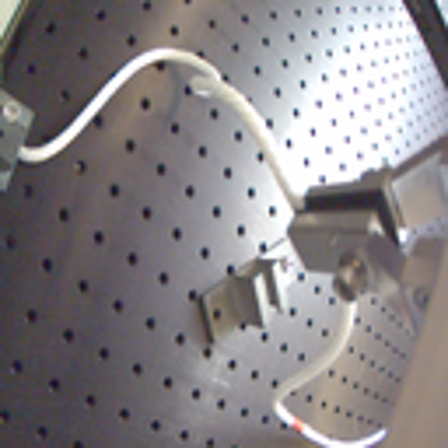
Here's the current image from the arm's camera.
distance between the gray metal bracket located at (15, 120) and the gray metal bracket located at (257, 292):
17.2 centimetres.
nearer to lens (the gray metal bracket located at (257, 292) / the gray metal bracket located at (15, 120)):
The gray metal bracket located at (15, 120).
